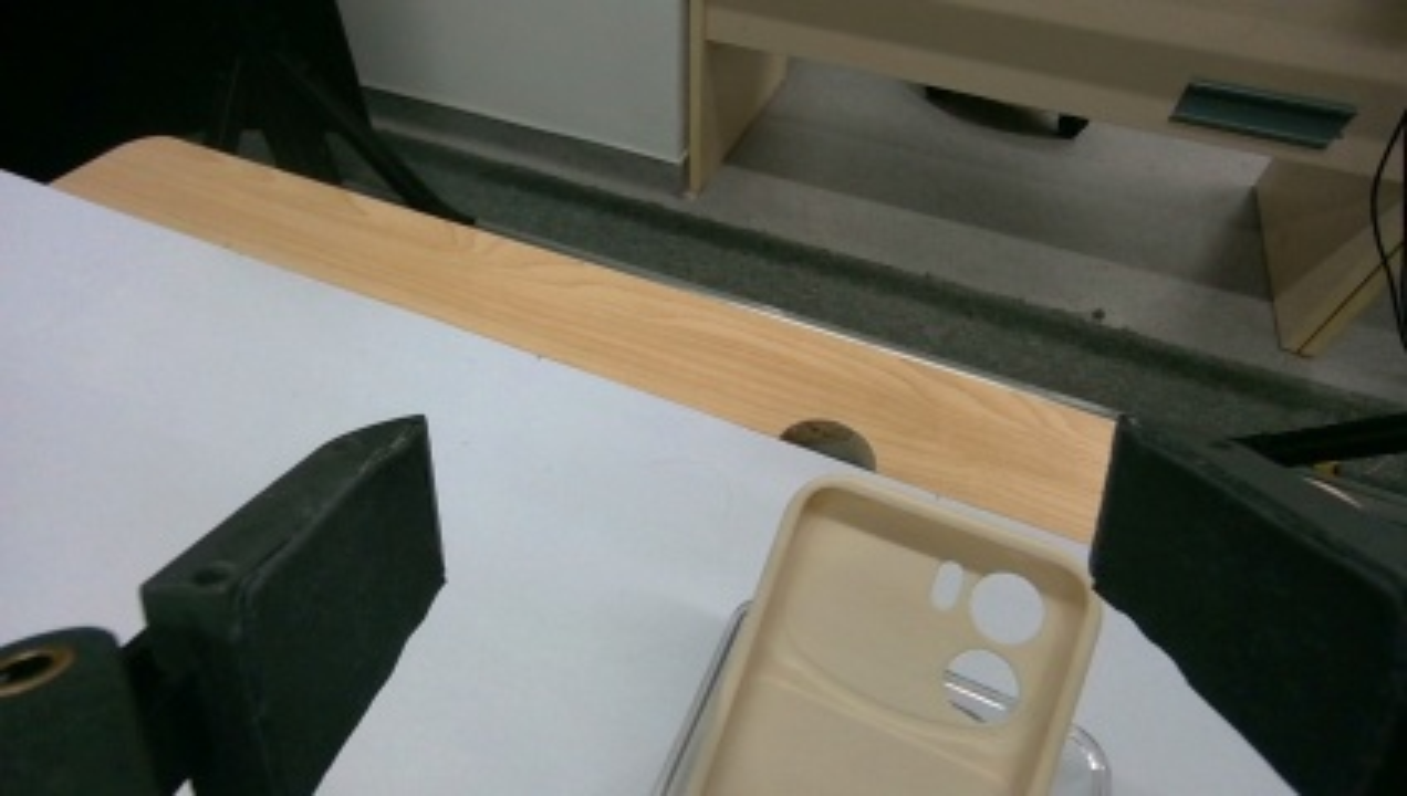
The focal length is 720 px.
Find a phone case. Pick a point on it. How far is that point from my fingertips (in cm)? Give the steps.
Where the fingertips would meet: at (758, 452), depth: about 11.2 cm
Phone case: at (894, 648), depth: about 19.0 cm
Ahead = object depth - fingertip depth = 19.0 - 11.2 = 7.8 cm
Right of the fingertips: about 4.3 cm
Down from the fingertips: about 5.8 cm
Total distance = sqrt(ahead^2 + right^2 + down^2) = sqrt(7.8^2 + 4.3^2 + 5.8^2) = 10.6 cm
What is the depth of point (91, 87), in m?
1.153
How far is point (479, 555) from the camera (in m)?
0.289
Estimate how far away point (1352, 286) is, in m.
1.165
